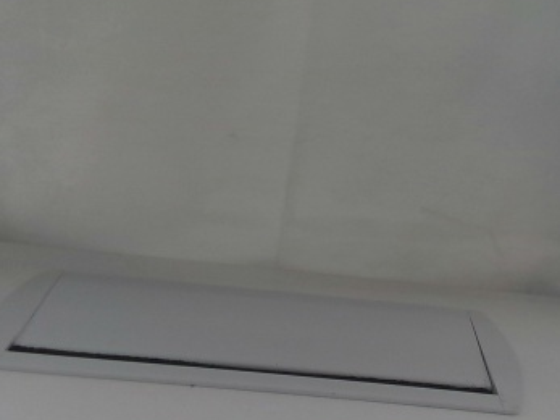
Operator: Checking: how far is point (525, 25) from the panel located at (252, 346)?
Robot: approx 11.3 inches
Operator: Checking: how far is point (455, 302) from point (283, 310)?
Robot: approx 5.5 inches
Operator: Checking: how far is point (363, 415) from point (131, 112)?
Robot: approx 10.8 inches
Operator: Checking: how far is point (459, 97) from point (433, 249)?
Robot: approx 5.0 inches
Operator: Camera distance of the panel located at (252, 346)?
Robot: Around 19.1 inches.
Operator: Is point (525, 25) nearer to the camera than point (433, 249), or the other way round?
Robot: Point (525, 25), by the look of it.
